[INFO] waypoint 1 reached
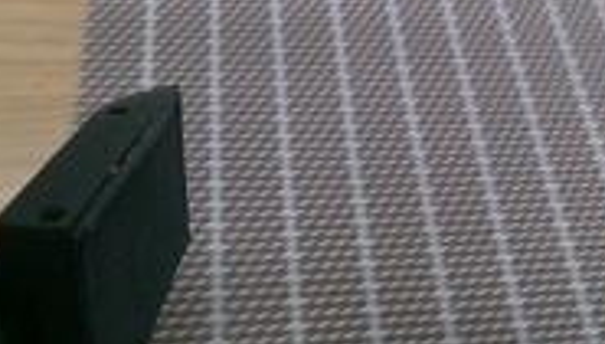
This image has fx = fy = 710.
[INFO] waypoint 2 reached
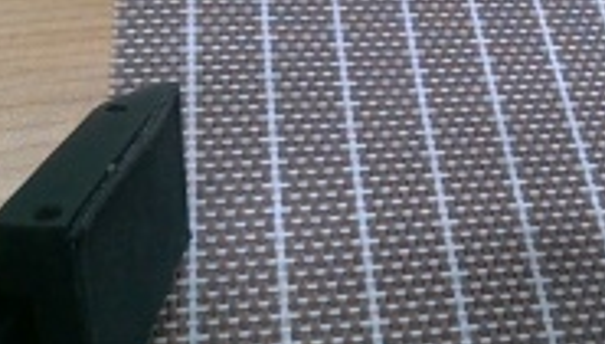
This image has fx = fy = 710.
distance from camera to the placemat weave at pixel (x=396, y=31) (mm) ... 124
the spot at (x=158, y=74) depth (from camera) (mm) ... 119
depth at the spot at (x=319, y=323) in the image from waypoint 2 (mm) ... 103
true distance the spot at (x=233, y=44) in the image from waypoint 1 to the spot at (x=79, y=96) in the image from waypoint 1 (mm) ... 31
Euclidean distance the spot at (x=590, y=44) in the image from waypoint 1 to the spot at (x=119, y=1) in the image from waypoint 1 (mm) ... 102
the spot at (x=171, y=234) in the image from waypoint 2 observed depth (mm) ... 88
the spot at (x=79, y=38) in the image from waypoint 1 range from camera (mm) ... 140
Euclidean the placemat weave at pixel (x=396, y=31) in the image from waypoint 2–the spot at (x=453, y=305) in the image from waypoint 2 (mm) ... 49
